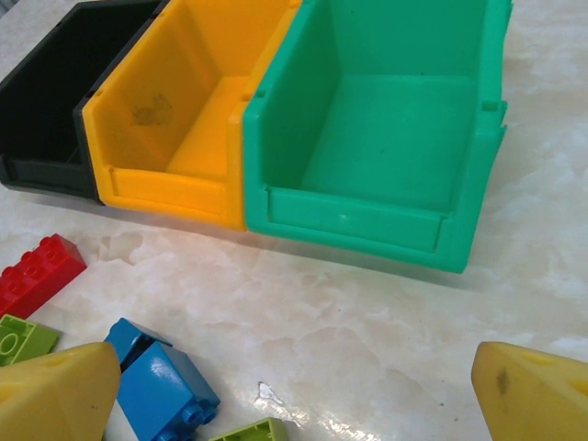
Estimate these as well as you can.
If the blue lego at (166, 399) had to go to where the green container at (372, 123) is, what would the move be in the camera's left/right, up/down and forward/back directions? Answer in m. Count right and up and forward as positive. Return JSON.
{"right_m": 0.120, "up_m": 0.159, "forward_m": 0.094}
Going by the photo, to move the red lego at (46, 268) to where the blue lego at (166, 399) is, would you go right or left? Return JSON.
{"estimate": "right"}
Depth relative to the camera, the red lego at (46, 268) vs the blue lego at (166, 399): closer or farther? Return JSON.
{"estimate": "farther"}
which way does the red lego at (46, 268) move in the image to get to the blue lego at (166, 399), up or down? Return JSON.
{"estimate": "down"}
